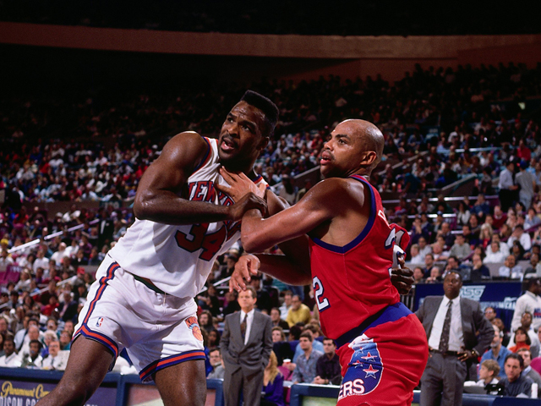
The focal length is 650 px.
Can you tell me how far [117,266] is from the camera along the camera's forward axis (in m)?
3.73

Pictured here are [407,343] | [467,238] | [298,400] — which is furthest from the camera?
[467,238]

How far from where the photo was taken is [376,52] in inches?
972

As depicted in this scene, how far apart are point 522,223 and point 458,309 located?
4.69m

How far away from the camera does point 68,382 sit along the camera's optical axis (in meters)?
3.28

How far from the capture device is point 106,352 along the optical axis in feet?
11.4

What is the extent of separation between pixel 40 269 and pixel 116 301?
42.7 feet

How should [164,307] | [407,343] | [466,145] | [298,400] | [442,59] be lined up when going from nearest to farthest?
1. [407,343]
2. [164,307]
3. [298,400]
4. [466,145]
5. [442,59]

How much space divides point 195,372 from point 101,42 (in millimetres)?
23900

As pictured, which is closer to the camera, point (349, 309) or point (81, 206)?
point (349, 309)

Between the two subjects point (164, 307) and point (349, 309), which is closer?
point (349, 309)

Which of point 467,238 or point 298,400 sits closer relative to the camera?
point 298,400

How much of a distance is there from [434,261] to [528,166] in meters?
4.68

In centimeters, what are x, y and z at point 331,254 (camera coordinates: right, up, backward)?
(29, -24, -308)

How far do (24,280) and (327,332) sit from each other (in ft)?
46.2

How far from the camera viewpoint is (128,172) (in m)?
21.5

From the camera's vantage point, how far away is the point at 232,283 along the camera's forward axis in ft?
11.7

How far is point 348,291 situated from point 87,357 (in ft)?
4.64

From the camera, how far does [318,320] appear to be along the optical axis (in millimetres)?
9797

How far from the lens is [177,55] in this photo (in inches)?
1057

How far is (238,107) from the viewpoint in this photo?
3793mm

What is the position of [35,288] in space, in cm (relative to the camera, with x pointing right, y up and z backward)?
(-553, -200, -1530)

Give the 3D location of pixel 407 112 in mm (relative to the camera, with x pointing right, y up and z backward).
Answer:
(4309, 2824, -20438)
